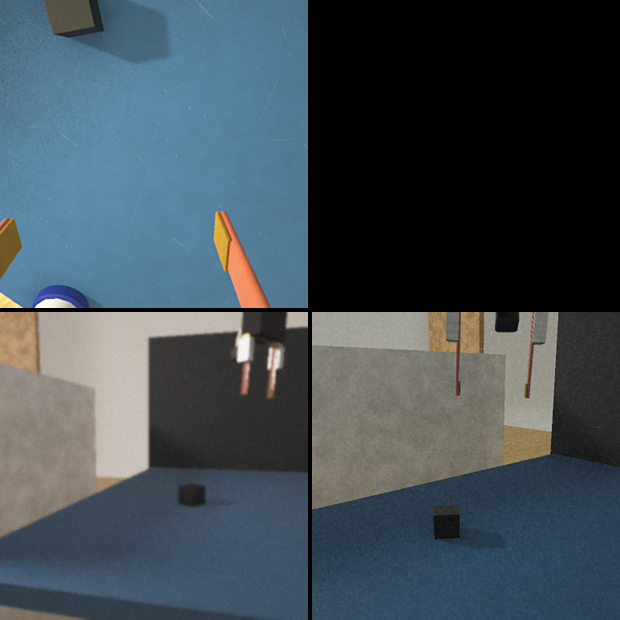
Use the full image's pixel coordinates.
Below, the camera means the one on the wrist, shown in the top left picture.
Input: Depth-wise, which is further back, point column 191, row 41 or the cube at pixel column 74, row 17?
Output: point column 191, row 41
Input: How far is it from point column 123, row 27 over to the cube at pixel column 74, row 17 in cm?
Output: about 5.7 cm
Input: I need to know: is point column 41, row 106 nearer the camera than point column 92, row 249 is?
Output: yes
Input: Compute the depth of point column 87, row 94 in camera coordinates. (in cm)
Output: about 30.6 cm
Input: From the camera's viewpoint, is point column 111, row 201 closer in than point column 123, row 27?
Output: no
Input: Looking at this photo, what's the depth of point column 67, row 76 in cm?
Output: about 29.9 cm
